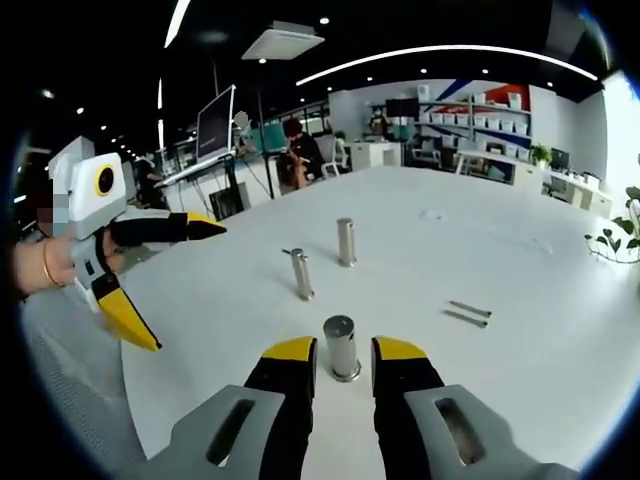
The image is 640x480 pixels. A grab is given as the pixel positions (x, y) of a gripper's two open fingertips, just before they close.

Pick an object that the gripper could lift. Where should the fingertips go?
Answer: [[310, 354], [372, 348]]

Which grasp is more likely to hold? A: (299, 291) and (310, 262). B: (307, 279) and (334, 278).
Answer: A

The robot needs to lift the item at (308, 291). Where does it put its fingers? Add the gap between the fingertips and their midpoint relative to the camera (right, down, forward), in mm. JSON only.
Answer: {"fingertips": [[290, 284], [313, 267]], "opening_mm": 36, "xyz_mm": [-34, 34, 225]}

